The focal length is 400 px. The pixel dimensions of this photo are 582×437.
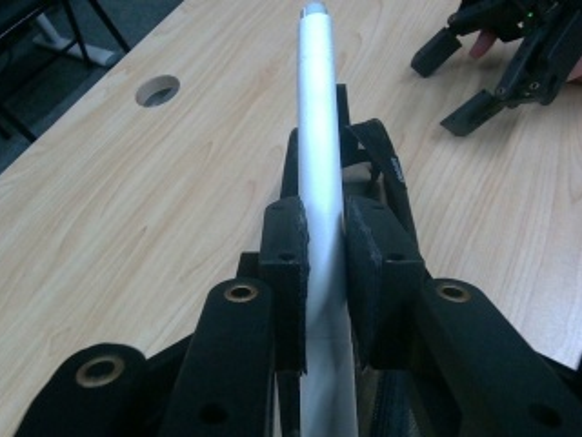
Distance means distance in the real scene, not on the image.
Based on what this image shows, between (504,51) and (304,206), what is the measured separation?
0.35m

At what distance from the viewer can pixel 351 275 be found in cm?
9.6

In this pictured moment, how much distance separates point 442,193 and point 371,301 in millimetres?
234

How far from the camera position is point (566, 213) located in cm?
26.7

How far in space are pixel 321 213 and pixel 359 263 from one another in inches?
0.89

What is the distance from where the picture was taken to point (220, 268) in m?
0.29

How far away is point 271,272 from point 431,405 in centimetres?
3.7

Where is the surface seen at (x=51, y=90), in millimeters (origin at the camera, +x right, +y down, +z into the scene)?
(-913, -490, 1490)

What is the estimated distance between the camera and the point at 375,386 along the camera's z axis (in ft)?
0.76

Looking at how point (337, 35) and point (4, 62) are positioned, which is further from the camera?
point (4, 62)

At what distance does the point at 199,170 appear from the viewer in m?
0.34

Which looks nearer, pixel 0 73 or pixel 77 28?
pixel 77 28

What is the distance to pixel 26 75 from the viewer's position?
1577 millimetres

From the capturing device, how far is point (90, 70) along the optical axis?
59.76 inches

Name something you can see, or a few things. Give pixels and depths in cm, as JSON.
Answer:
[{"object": "black fabric pouch", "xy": [375, 159], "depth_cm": 23.3}, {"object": "white pen-like stick", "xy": [319, 137], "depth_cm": 12.3}]

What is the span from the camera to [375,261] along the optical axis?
0.255ft

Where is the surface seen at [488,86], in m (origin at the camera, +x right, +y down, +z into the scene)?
(0.171, -0.114, 0.342)

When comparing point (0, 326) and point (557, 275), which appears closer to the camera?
point (557, 275)
